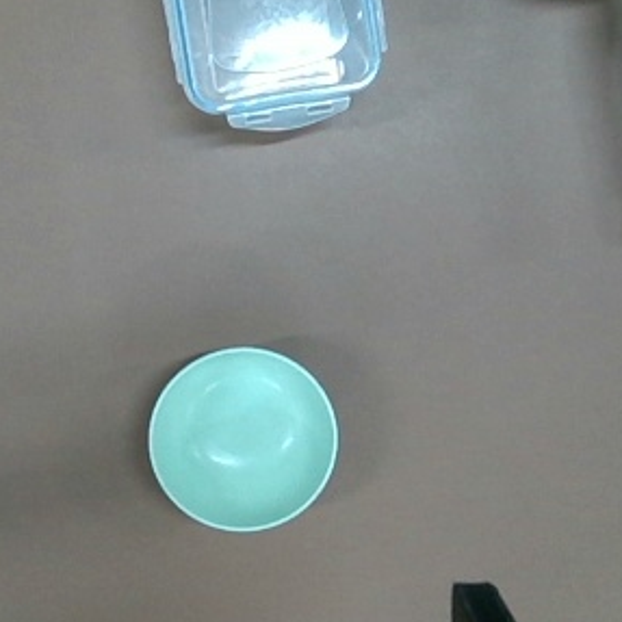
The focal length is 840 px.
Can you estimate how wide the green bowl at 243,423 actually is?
13.8 cm
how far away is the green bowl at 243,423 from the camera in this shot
63.8 cm
